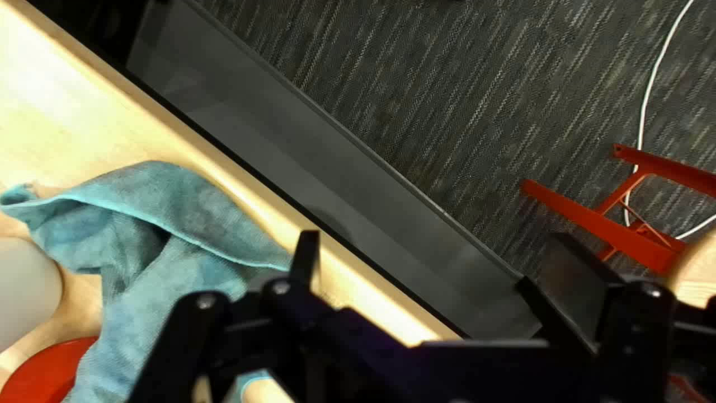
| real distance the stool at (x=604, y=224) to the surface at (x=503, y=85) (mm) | 574 |
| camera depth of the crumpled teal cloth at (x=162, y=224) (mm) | 285 |
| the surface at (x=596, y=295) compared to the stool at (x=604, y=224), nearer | surface at (x=596, y=295) |
